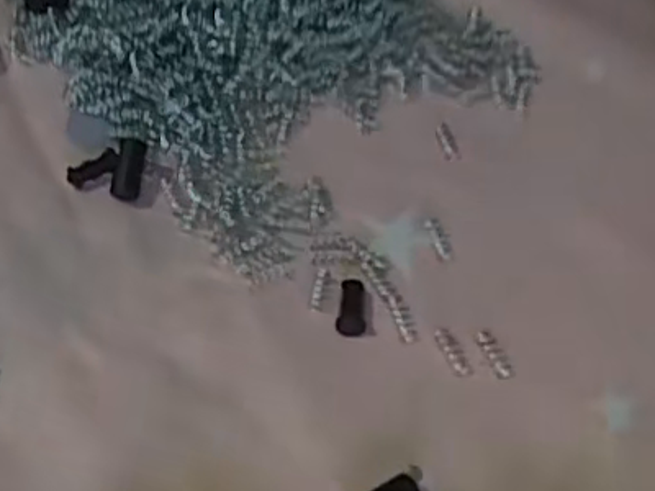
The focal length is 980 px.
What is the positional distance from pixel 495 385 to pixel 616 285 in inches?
1.98

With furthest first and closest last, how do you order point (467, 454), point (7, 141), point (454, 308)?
point (7, 141)
point (454, 308)
point (467, 454)

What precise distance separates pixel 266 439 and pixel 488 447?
5.7 cm

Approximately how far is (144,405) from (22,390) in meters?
0.03

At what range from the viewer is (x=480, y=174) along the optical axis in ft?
1.03

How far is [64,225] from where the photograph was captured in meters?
0.29

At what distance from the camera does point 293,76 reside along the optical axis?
327 mm

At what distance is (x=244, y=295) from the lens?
27.8 centimetres

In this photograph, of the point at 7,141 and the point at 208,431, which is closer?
the point at 208,431

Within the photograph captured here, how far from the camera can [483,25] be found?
1.150ft

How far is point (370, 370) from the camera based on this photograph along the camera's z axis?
0.27 metres

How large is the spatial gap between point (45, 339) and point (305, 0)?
15.0cm

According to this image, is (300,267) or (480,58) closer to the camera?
(300,267)

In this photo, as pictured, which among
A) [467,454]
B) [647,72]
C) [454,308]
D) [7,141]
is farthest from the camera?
[647,72]

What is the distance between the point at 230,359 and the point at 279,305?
0.02 m

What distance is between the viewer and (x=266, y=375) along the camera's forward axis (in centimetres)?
26.4

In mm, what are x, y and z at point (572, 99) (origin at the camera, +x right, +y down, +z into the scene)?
(82, -49, 333)

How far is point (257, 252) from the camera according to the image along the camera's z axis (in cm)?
28.6

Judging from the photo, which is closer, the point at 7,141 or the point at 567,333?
the point at 567,333

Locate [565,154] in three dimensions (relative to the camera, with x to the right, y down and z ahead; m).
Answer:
(0.075, -0.029, 0.312)

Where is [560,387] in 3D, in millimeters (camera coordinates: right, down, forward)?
(62, 38, 266)

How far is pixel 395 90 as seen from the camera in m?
0.34

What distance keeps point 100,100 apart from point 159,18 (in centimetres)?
3.9
